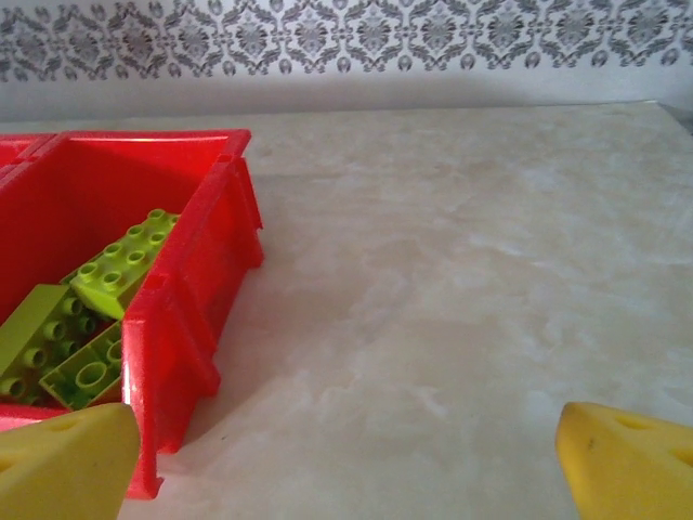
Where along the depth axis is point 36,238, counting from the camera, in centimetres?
22.7 cm
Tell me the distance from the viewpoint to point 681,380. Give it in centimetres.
19.9 cm
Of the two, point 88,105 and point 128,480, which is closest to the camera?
point 128,480
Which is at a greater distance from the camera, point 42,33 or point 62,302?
point 42,33
